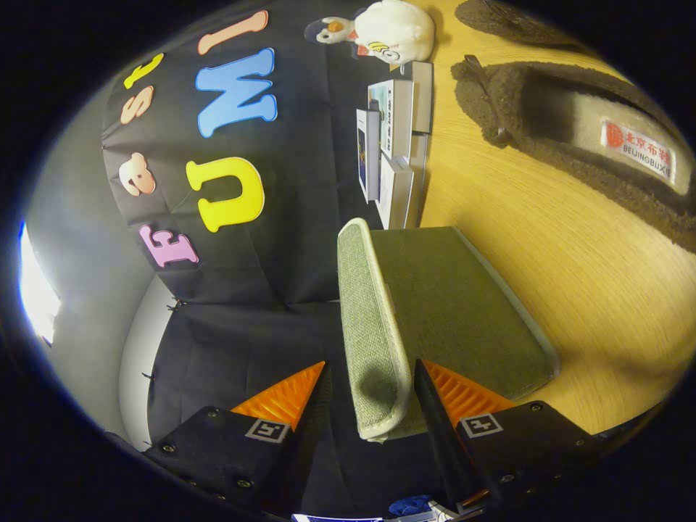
Say the depth of the light wooden tabletop at 554,240. Give it in centimeters. Round it. Don't use digits.
Fourteen centimetres
How far is the grey-green woven fabric storage box at 441,319 from where the picture was taken (centimeters)? Round it. Don't use digits.
Eighteen centimetres
Checking: how far is point 402,118 from my camera right now (centimeters)? Round it. Don't use digits.
Thirty-one centimetres
Ranking point 246,279 and point 292,409 by distance from the camera, which comes out farther?
Point 246,279
